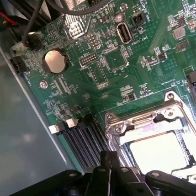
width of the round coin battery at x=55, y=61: 2.1cm
